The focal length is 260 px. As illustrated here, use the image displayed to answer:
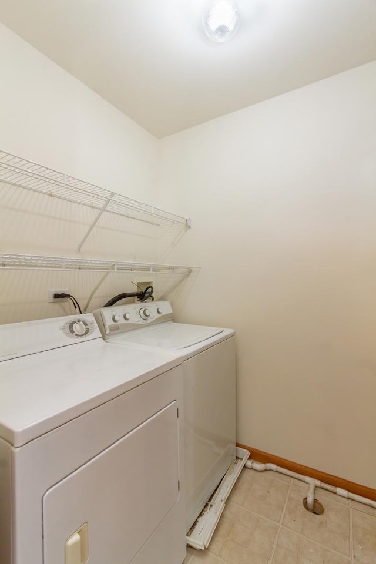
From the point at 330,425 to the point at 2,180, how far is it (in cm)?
236

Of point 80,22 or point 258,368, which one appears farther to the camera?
point 258,368

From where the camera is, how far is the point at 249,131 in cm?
191

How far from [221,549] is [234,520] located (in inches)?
6.7

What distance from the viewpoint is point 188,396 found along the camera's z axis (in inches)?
51.3

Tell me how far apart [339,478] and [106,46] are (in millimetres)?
2909

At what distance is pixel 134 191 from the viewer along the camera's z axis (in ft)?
6.96

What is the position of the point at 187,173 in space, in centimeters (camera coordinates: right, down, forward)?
(-1, -94, 221)

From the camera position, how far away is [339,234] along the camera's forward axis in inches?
62.6

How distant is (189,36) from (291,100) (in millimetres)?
797

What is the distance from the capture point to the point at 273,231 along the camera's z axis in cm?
181

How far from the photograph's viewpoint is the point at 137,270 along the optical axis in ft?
6.88

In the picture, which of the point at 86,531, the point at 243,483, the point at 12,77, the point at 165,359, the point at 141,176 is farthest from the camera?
the point at 141,176

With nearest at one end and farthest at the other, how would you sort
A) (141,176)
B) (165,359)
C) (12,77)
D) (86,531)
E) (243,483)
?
(86,531) → (165,359) → (12,77) → (243,483) → (141,176)

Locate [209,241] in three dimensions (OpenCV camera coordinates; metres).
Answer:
(0.17, -0.33, 2.08)

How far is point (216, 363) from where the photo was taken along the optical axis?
1588mm

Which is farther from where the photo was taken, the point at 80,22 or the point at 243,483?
the point at 243,483

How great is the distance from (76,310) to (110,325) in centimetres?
27

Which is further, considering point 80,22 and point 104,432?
point 80,22

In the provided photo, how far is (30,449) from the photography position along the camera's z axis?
0.62 meters

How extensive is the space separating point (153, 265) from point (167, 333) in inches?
18.9

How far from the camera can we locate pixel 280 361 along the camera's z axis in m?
1.77

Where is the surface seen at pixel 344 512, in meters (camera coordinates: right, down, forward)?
(0.88, 1.29, 1.43)
